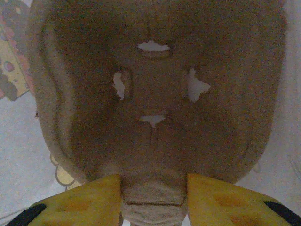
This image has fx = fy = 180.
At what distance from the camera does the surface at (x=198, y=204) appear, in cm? Its depth is about 7.3 centimetres.
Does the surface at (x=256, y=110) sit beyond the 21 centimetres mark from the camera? No
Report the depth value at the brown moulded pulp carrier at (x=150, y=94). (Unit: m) The depth is 0.117 metres.
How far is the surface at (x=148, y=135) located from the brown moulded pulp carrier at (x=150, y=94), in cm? approx 2.7 centimetres
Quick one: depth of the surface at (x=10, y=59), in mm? The depth is 126 millimetres.
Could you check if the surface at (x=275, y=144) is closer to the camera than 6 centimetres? No
